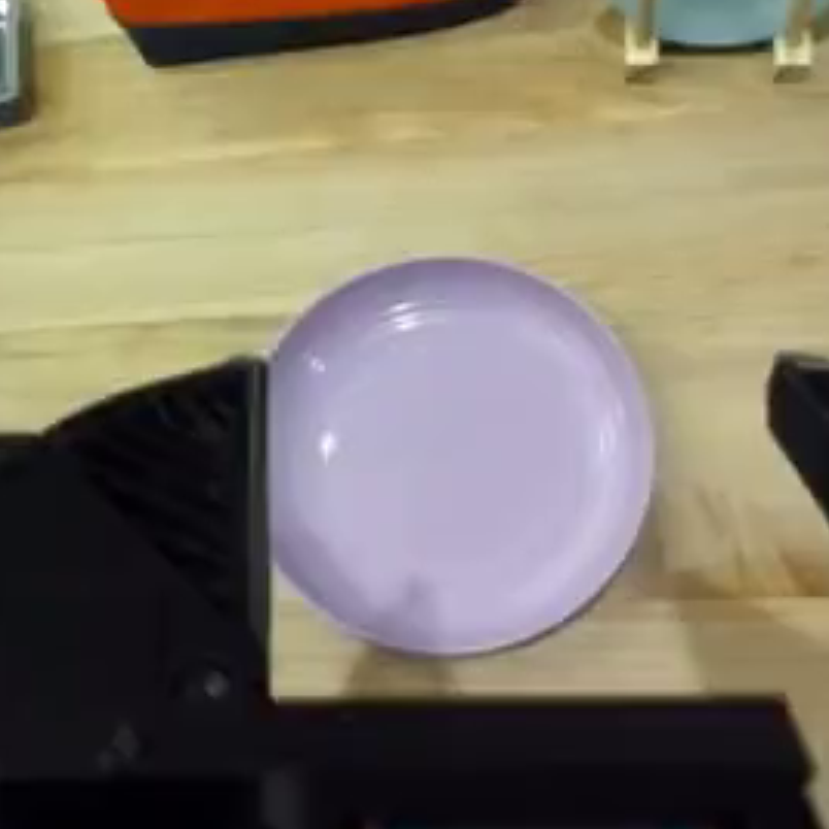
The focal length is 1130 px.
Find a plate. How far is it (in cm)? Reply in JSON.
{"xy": [459, 443], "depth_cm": 50.6}
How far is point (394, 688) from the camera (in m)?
0.470
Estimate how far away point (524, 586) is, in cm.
47.5
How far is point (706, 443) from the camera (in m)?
0.483
